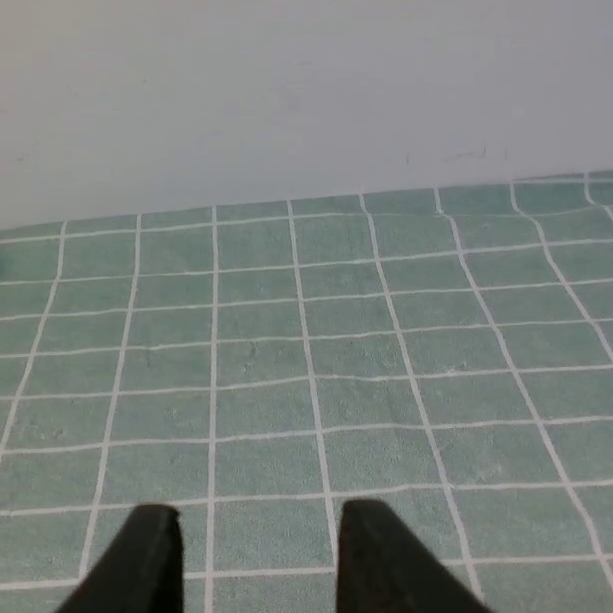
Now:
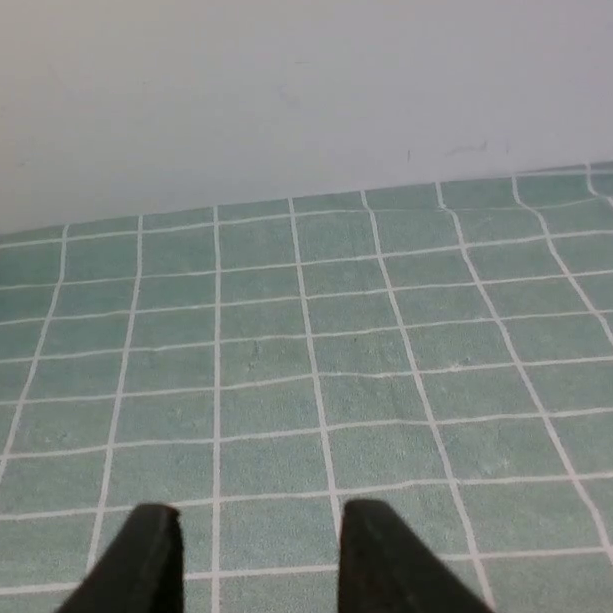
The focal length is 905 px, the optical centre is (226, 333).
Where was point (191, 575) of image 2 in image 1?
[188, 575]
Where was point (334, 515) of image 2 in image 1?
[329, 517]
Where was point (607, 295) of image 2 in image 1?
[603, 304]
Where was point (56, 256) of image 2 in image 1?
[54, 253]
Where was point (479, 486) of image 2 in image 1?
[473, 491]
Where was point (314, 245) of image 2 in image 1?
[312, 248]
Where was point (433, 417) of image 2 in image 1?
[428, 422]
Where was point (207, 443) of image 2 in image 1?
[203, 443]
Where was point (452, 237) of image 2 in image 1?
[450, 243]
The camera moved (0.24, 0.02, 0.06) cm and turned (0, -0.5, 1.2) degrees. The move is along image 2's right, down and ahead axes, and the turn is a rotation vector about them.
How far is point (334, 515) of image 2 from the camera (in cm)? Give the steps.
Match in image 1: (329, 517)
Lens distortion: small
With the camera's turn undone = (329, 517) rotated by (0, 0.5, -1.2) degrees = (341, 515)
Shift in x = 341 − 334 = 7 px, too small to triangulate
Depth ≈ 34.5 cm
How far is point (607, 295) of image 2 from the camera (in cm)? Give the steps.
Match in image 1: (603, 304)
Lens distortion: small
With the camera's turn undone = (603, 304) rotated by (0, 0.5, -1.2) degrees = (612, 296)
Shift in x = 612 − 607 = 5 px, too small to triangulate
Depth ≈ 46.0 cm
